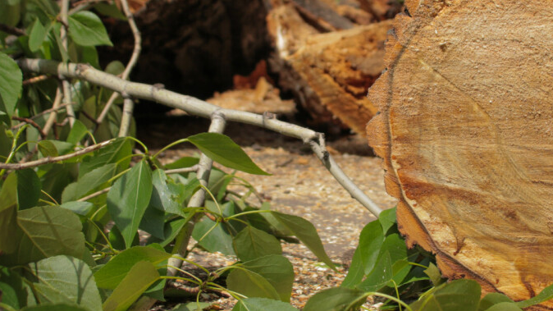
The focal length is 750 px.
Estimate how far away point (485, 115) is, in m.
0.69
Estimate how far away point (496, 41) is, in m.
0.68
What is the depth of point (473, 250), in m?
0.71
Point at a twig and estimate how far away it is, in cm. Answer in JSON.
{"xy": [203, 112], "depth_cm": 78.3}
